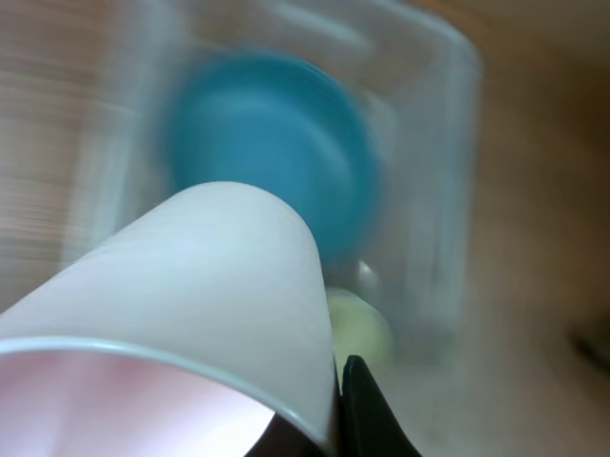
Input: How far apart are pixel x=390, y=348 and pixel x=558, y=64 in real space, point to point?
(A) 498 mm
(B) 303 mm
Output: A
Input: Depth of pixel x=390, y=348 minus depth of pixel x=94, y=174?
(A) 225 mm
(B) 122 mm
(C) 66 mm
Output: C
Input: Depth of pixel x=66, y=210 from the viewer?
(A) 210 mm
(B) 376 mm
(C) 117 mm
Output: B
Input: I'd like the distance from the camera to pixel x=388, y=306.
(A) 895 mm
(B) 233 mm
(C) 1753 mm
(D) 457 mm
Output: D
